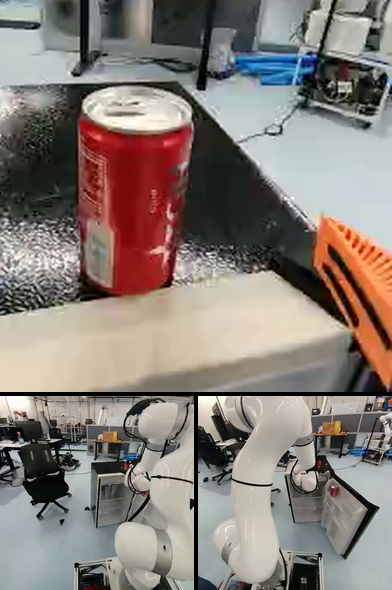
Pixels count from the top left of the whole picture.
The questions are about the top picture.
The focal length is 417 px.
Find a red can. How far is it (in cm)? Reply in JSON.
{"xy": [131, 201], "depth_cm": 19.7}
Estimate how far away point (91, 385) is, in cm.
18.2
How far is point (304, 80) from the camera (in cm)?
267.3
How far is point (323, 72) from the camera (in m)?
2.55
